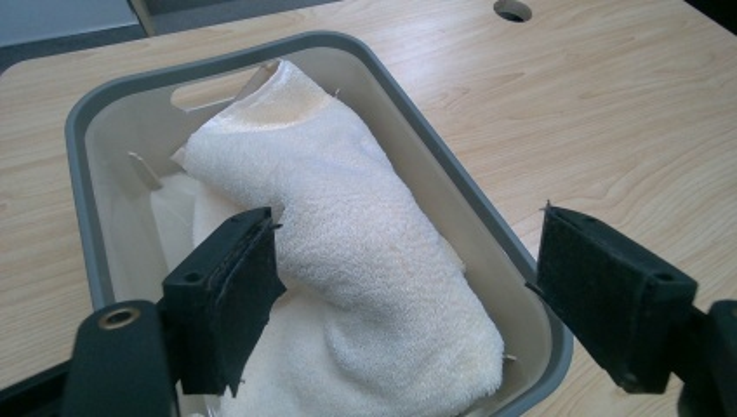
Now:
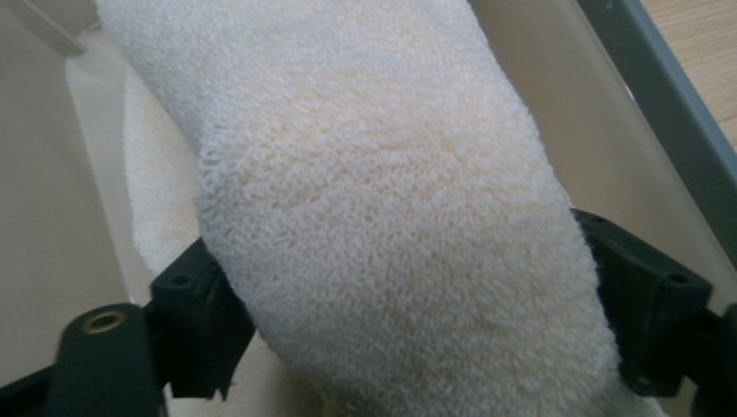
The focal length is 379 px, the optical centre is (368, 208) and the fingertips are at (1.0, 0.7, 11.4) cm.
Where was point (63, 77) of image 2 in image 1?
[148, 201]
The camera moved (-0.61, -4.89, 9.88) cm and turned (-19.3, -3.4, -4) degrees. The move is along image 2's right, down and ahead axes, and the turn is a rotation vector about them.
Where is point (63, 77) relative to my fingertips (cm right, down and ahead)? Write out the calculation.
Same point in image 1: (148, 201)
Lens distortion: small
Without the rotation = (148, 201) rotated by (19.3, 3.4, 4) degrees = (168, 54)
Shift in x = 168 - 63 = 105 px
Pixels from centre = 168 - 368 = -200 px
Depth = (focal length · move right - pixels from centre · move ahead) / shift = (379 · (-0.61) - (-200) · 9.88) / 105 = (-231.19 - (-1976)) / 105 = 1744.81 / 105 = 16.6 cm
Right of the camera ≈ -13.5 cm
Down from the camera ≈ -5.9 cm
Offset = (right, down, depth) - fingertips = (-13.5, -5.9, 16.6) - (1.0, 0.7, 11.4) = (-14.5, -6.6, 5.2) cm
Between the fingers? no
